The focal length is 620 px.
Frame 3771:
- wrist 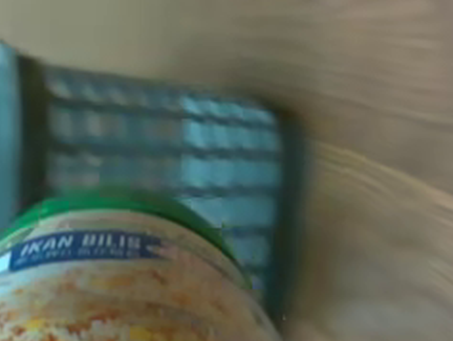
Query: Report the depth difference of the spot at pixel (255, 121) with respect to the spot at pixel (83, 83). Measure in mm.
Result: Close to 83 millimeters.
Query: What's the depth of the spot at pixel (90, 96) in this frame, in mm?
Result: 471 millimeters.
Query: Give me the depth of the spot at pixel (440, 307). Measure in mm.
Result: 455 millimeters from the camera.
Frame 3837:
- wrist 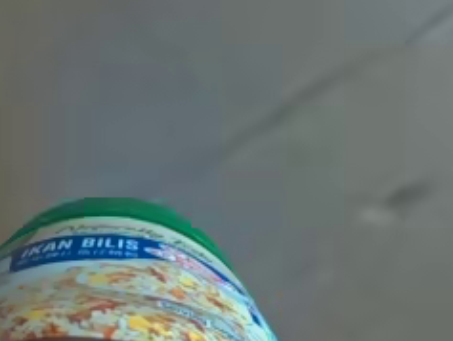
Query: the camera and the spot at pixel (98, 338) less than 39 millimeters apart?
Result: No
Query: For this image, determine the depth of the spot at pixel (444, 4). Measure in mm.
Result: Depth: 213 millimeters.
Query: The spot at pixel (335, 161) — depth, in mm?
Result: The depth is 215 millimeters.
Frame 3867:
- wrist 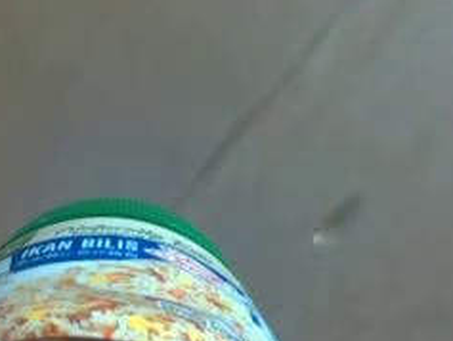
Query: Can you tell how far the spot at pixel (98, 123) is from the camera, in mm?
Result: The depth is 221 millimeters.
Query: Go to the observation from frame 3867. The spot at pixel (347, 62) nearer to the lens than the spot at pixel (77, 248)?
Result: No
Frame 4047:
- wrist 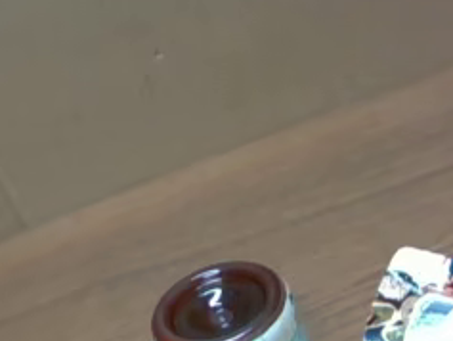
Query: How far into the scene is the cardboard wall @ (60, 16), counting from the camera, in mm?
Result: About 549 millimeters from the camera.
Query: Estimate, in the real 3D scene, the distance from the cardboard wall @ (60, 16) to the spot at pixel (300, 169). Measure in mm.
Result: My estimate is 250 millimeters.
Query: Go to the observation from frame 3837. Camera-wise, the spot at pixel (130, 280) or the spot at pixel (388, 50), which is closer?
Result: Pretty sure it's the spot at pixel (130, 280).
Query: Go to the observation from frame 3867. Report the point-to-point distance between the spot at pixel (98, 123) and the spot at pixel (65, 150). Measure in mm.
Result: About 16 millimeters.
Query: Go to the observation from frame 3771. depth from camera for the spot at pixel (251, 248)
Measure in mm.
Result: The depth is 569 millimeters.
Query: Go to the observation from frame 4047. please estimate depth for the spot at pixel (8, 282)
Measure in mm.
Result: Its depth is about 533 millimeters.
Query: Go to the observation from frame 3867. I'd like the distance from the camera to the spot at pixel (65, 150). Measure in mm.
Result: Its depth is about 222 millimeters.
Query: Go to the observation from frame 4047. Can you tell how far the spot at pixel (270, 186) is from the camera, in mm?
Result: I'd say 529 millimeters.
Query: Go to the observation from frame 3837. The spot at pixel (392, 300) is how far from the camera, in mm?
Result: Somewhere near 216 millimeters.
